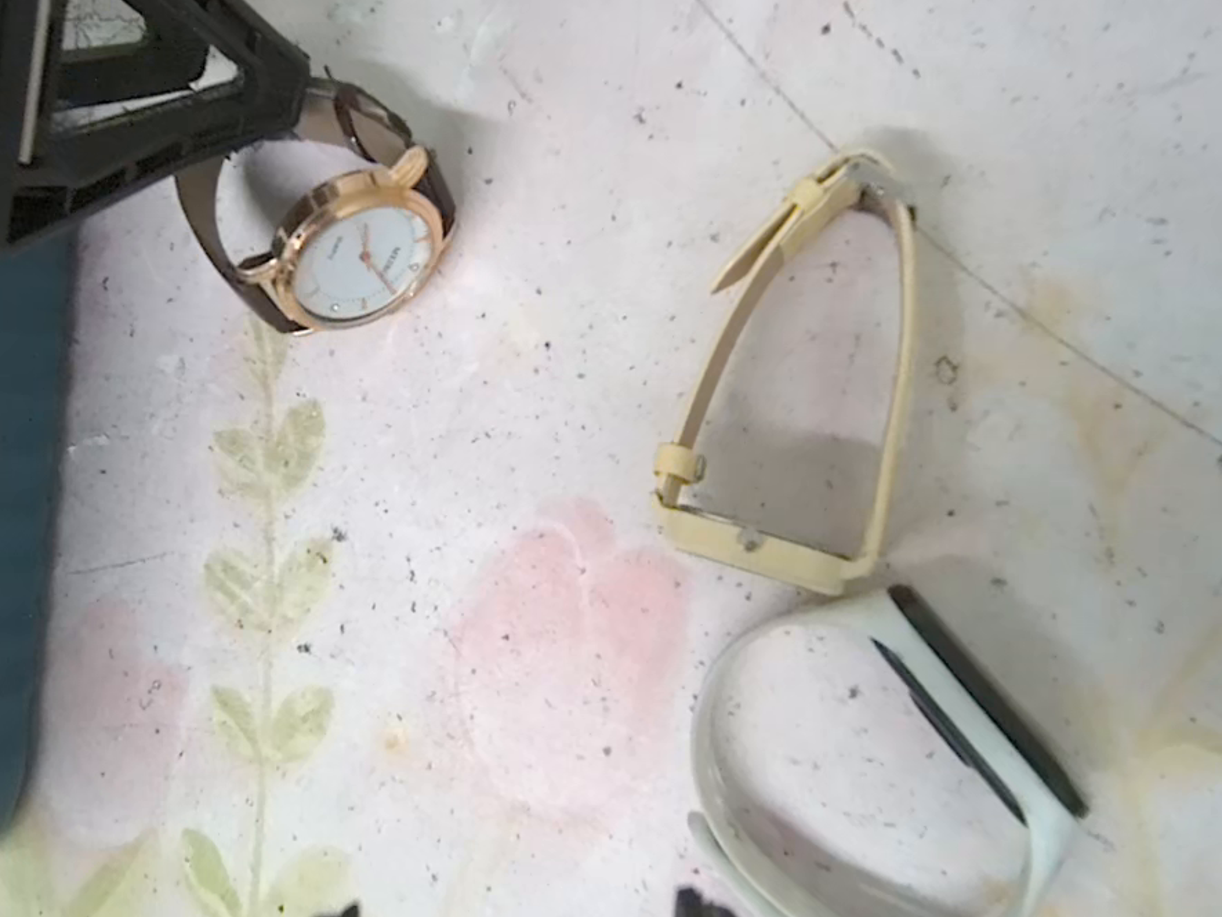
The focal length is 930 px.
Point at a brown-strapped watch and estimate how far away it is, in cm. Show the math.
Location: (358, 242)
Endpoints: (228, 283), (424, 146)
Size in pixels = sqrt((424 - 228)^2 + (283 - 146)^2) = 239 px
Actual size ≈ 5.2 cm
Depth = focal length * actual size / size in pixels = 930 * 5.2 / 239 = 20.2 cm
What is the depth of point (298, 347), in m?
0.24
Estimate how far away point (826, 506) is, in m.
0.19
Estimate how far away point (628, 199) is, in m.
0.21
